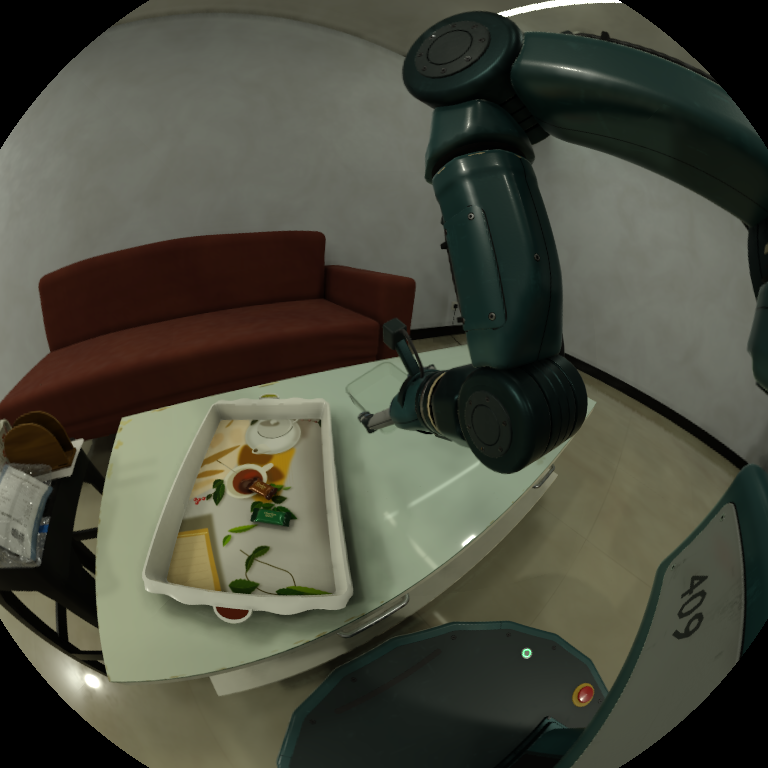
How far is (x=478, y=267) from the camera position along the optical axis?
121mm

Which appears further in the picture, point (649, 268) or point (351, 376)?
point (649, 268)

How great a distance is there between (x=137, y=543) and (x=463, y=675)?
0.488 meters

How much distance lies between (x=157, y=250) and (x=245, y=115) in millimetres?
912

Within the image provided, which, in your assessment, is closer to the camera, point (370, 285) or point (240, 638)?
point (240, 638)

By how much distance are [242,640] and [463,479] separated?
362 mm

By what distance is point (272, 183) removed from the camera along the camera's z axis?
1143mm

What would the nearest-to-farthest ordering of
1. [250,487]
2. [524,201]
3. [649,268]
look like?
[524,201]
[250,487]
[649,268]

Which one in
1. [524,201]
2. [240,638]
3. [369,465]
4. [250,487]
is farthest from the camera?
[369,465]

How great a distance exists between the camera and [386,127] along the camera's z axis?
128.3 cm

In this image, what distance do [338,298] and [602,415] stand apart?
73.13 inches

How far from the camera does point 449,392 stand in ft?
0.597

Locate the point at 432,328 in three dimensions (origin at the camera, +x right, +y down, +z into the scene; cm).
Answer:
(43.9, -50.2, 239.3)

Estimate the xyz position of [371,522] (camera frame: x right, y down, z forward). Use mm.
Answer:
(-16, 172, 308)

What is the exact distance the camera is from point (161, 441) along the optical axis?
14.34 inches

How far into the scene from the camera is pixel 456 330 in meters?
2.611

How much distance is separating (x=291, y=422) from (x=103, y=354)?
2.846ft

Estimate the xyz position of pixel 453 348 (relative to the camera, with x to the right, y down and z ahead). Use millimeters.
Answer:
(244, -124, 925)

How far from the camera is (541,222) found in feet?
0.352

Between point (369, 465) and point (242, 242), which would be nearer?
point (369, 465)

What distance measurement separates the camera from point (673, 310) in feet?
4.169

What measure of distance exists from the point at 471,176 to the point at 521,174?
1.12 inches

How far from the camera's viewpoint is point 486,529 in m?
0.316
